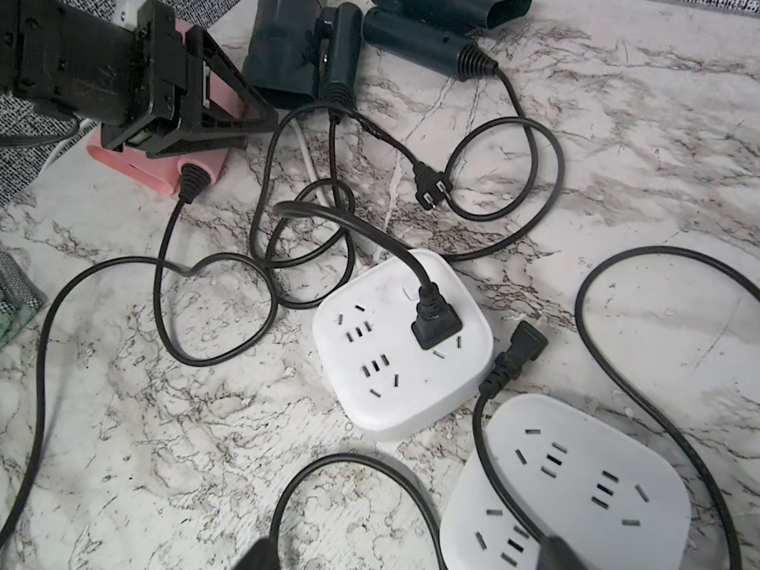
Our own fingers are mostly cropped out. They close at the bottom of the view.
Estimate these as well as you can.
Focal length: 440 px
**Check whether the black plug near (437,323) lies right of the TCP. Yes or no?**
yes

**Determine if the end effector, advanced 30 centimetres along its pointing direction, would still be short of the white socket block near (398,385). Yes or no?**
no

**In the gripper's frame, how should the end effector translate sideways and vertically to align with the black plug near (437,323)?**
0.5 inches right, then 1.1 inches down

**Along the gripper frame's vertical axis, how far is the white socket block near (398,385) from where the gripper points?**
2.2 inches down

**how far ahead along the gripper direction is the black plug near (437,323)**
6.5 inches

